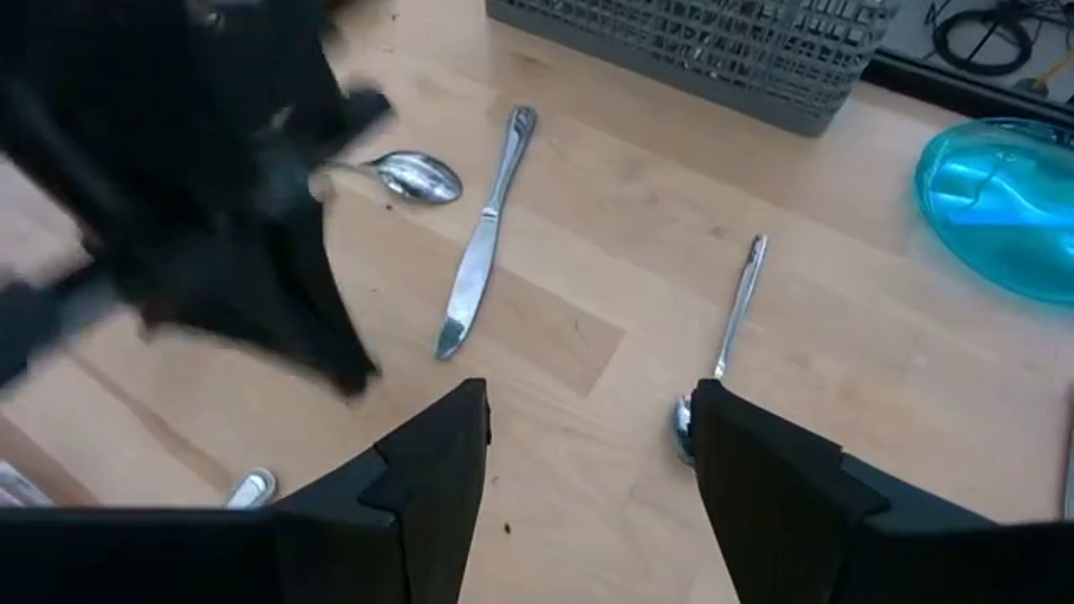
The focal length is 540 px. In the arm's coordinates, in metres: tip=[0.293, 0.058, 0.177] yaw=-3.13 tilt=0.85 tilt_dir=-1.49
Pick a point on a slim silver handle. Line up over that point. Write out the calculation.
Slim silver handle: at (747, 282)
Spot straight below the gripper: (587, 513)
Gap right in the picture ≈ 0.106 m
Gap up in the picture ≈ 0.138 m
Picture right, in the arm's axes = (cos(yaw), sin(yaw)) = (cos(-3.13), sin(-3.13)) = (-1.000, -0.012)
Picture up, in the arm's axes = (-sin(yaw), cos(yaw)) = (0.012, -1.000)
Move = gap right × picture right + gap up × picture up = 0.106 × (-1.000, -0.012) + 0.138 × (0.012, -1.000) = (-0.104, -0.139) m
Goal = tip + move = (0.293, 0.058) + (-0.104, -0.139) = (0.189, -0.081) m
Length of the move = √((-0.104)² + (-0.139)²) = 0.174 m
Already lined up (within 0.02 m)? 0.174 ≥ 0.02, so no
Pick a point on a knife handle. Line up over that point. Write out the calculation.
Knife handle: at (524, 114)
Spot straight below the gripper: (587, 513)
Gap right in the picture ≈ -0.038 m
Gap up in the picture ≈ 0.289 m
Picture right, in the arm's axes = (cos(yaw), sin(yaw)) = (cos(-3.13), sin(-3.13)) = (-1.000, -0.012)
Picture up, in the arm's axes = (-sin(yaw), cos(yaw)) = (0.012, -1.000)
Move = gap right × picture right + gap up × picture up = -0.038 × (-1.000, -0.012) + 0.289 × (0.012, -1.000) = (0.041, -0.289) m
Goal = tip + move = (0.293, 0.058) + (0.041, -0.289) = (0.334, -0.231) m
Length of the move = √(0.041² + (-0.289)²) = 0.292 m
Already lined up (within 0.02 m)? 0.292 ≥ 0.02, so no
